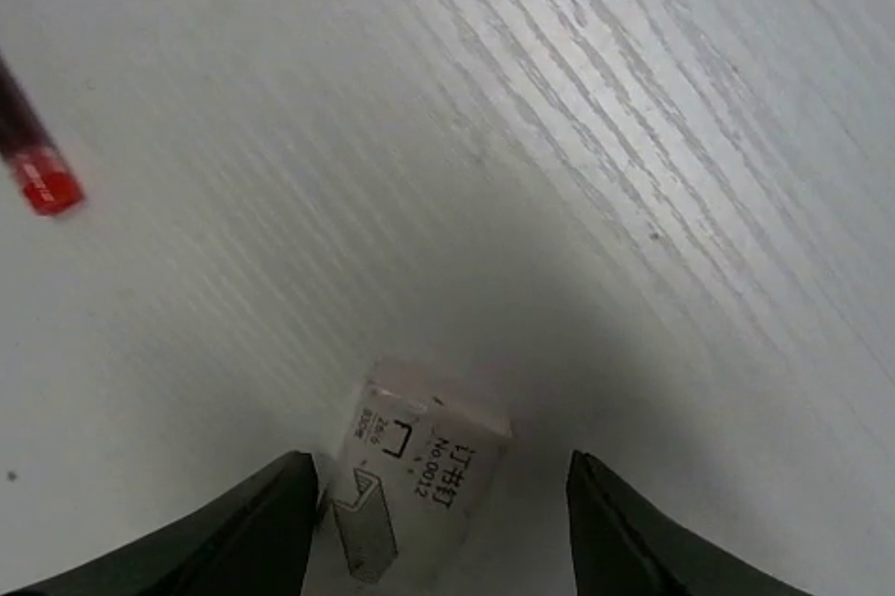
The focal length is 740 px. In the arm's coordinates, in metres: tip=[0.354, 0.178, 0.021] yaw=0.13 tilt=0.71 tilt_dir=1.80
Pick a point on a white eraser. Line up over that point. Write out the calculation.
White eraser: at (423, 444)
Where the gripper would land: (441, 471)
Gap right in the image ≈ -0.002 m
Gap up in the image ≈ 0.008 m
Image right, in the arm's axes = (cos(yaw), sin(yaw)) = (cos(0.13), sin(0.13)) = (0.992, 0.130)
Image up, in the arm's axes = (-sin(yaw), cos(yaw)) = (-0.130, 0.992)
Move = gap right × image right + gap up × image up = -0.002 × (0.992, 0.130) + 0.008 × (-0.130, 0.992) = (-0.003, 0.008) m
Target = tip + move = (0.354, 0.178) + (-0.003, 0.008) = (0.351, 0.186) m
Distance to move = √((-0.003)² + 0.008²) = 0.009 m
Lined up already (within 0.02 m)? 0.009 < 0.02, so yes
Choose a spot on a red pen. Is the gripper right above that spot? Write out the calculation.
Red pen: at (44, 175)
Where the gripper would land: (441, 471)
Gap right in the image ≈ -0.079 m
Gap up in the image ≈ 0.059 m
Image right, in the arm's axes = (cos(yaw), sin(yaw)) = (cos(0.13), sin(0.13)) = (0.992, 0.130)
Image up, in the arm's axes = (-sin(yaw), cos(yaw)) = (-0.130, 0.992)
Move = gap right × image right + gap up × image up = -0.079 × (0.992, 0.130) + 0.059 × (-0.130, 0.992) = (-0.086, 0.048) m
Target = tip + move = (0.354, 0.178) + (-0.086, 0.048) = (0.268, 0.226) m
Distance to move = √((-0.086)² + 0.048²) = 0.098 m
Lined up (within 0.02 m)? 0.098 ≥ 0.02, so no
